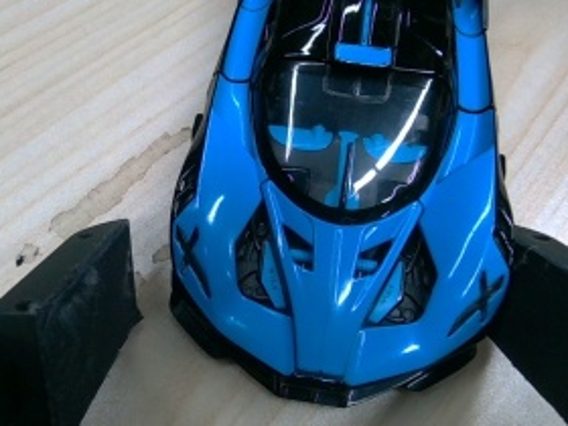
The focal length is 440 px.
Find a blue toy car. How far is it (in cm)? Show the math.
Pixel: (341, 214)
Edge pixels: (177, 188), (504, 188)
Span in pixels = 504 - 177 = 327 px
Real span: about 6.1 cm
Distance = focal length * real span / span in pixels = 440 * 6.1 / 327 = 8.2 cm
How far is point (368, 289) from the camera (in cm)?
8.7
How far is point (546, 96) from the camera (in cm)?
13.0
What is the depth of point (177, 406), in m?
0.098
